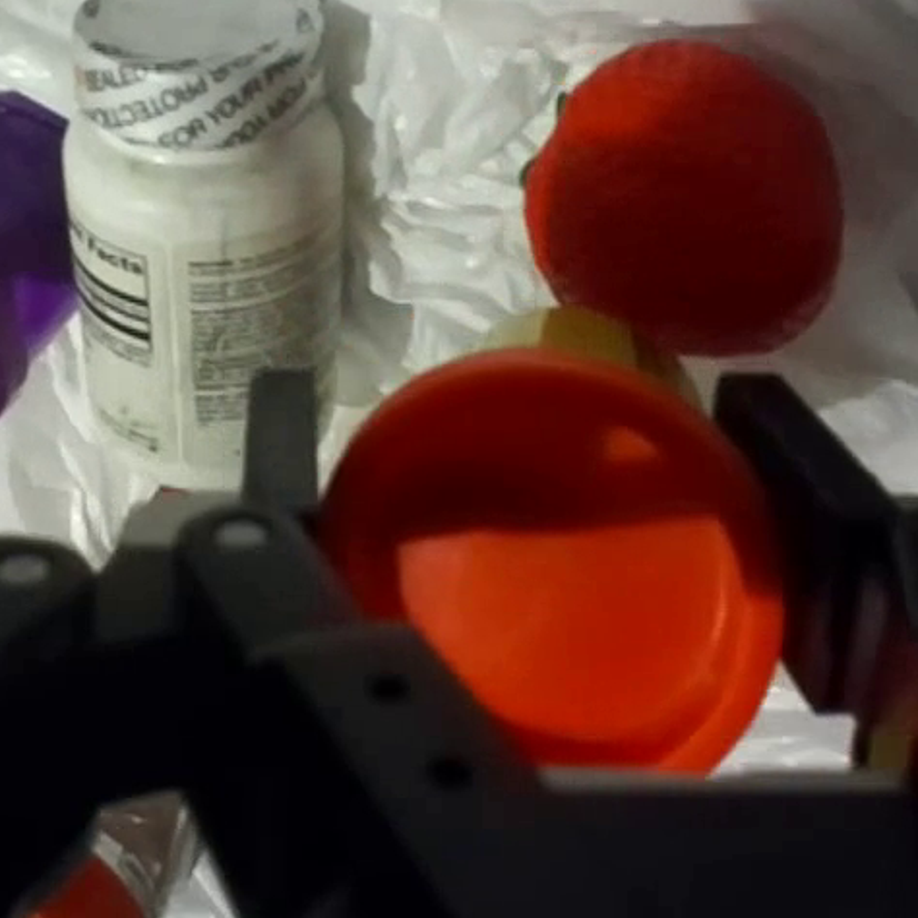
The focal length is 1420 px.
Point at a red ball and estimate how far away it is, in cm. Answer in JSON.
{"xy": [692, 198], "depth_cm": 18.0}
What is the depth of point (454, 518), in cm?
15.0
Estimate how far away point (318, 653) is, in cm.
10.0
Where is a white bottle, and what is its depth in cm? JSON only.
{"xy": [208, 277], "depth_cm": 22.3}
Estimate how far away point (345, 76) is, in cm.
22.8
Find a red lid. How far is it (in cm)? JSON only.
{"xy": [566, 568], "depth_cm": 14.8}
